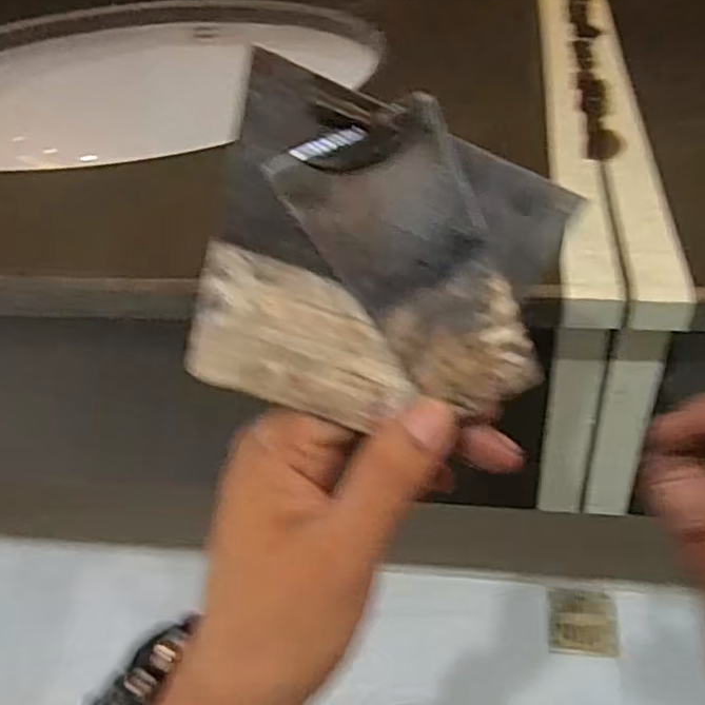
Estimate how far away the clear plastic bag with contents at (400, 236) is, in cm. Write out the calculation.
Endpoints: (343, 124), (480, 419)
Real size ≈ 10.3 cm
Apparent size = sqrt((480 - 343)^2 + (419 - 124)^2) = 325 px
Focal length ≈ 670 px
Depth = focal length * real size / apparent size = 670 * 10.3 / 325 = 21.2 cm
